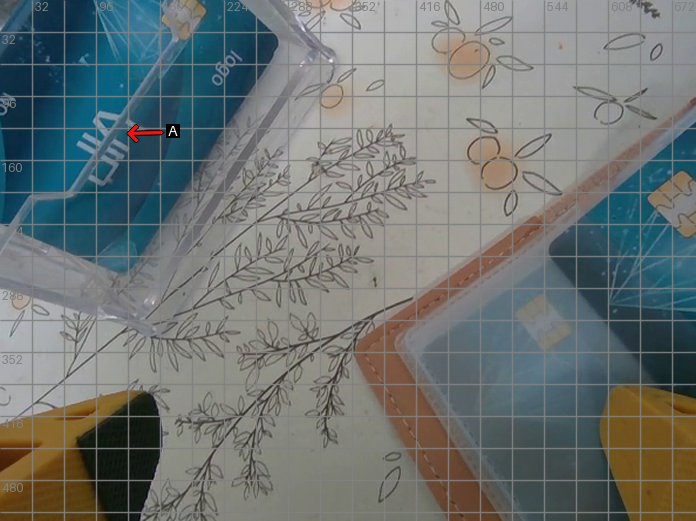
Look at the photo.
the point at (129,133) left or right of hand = left
